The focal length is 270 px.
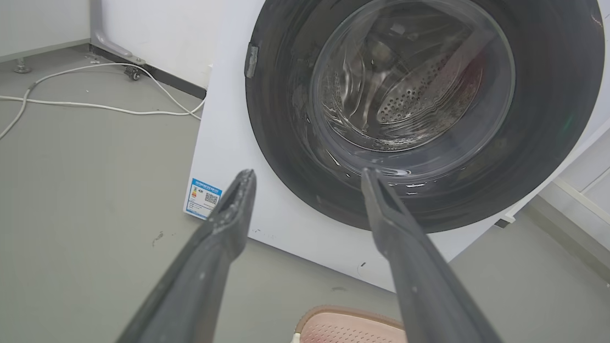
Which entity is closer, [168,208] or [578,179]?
[168,208]

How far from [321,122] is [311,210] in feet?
0.68

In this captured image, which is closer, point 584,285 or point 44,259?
point 44,259

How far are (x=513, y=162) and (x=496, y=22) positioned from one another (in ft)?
0.71

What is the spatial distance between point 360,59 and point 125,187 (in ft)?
2.17

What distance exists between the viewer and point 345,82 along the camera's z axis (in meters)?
0.48

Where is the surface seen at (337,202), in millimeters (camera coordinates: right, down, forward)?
(64, 60, 521)

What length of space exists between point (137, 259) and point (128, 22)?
3.153 ft

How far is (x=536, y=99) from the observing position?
0.36 meters

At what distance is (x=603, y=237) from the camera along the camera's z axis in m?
1.36

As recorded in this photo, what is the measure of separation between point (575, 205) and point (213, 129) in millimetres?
1964

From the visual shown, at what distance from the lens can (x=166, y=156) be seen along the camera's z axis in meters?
0.85

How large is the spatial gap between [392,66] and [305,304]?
1.793ft

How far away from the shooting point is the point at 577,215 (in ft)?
4.69

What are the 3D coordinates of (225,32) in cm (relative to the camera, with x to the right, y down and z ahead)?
(-12.5, -22.0, 41.8)

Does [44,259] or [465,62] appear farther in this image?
[44,259]

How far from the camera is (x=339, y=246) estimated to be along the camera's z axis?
0.65 m

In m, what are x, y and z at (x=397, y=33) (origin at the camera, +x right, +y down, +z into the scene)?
(0.146, -0.219, 0.408)

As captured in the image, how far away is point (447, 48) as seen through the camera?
40.1 cm

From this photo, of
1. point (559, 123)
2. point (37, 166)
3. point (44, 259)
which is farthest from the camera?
point (37, 166)

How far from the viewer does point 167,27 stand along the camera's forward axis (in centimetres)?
103.2

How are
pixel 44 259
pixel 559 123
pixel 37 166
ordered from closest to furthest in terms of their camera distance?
pixel 559 123 < pixel 44 259 < pixel 37 166

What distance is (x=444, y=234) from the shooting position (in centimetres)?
57.7
